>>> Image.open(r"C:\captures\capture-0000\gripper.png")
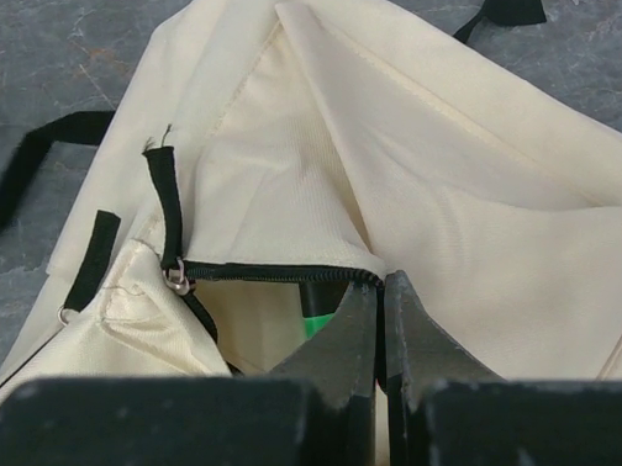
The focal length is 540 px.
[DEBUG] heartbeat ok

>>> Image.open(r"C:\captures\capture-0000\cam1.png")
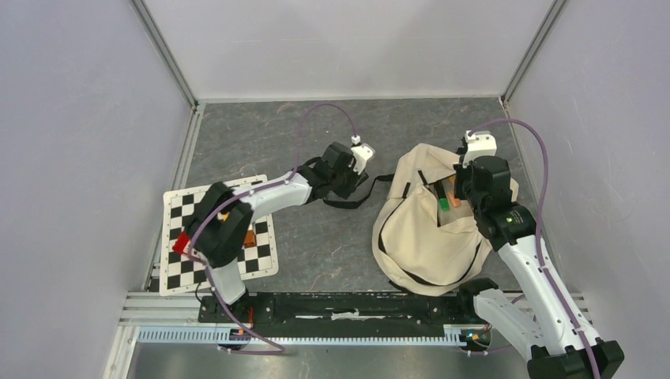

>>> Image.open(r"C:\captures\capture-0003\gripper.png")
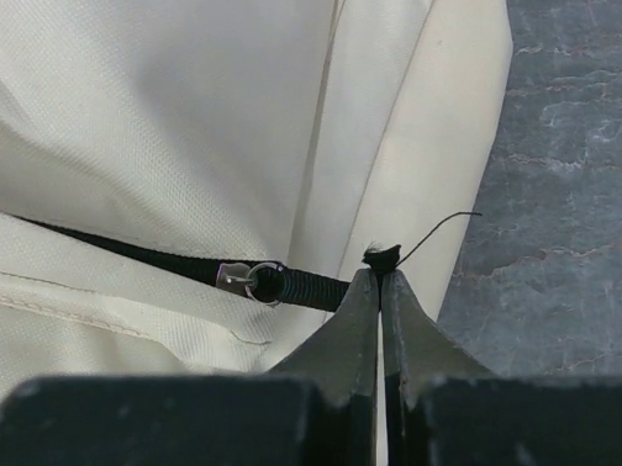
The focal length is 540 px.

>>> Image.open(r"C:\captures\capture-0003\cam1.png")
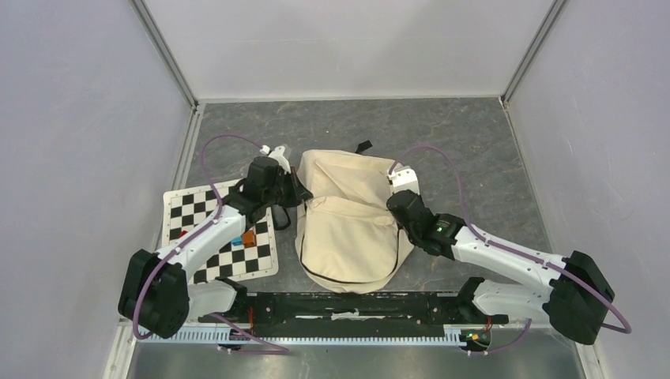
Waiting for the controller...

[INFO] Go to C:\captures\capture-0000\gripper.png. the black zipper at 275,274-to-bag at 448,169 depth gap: 3 inches
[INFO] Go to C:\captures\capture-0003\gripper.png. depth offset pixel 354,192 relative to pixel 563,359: -2 inches
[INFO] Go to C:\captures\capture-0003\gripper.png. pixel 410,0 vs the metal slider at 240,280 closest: the metal slider at 240,280
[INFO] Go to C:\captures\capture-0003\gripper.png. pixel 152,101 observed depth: 6 inches
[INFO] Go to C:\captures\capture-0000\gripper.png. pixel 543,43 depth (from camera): 15 inches
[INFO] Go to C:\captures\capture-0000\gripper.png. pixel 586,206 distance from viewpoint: 10 inches
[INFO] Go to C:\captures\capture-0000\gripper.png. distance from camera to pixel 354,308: 4 inches
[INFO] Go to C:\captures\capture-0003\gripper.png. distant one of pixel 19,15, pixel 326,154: pixel 326,154
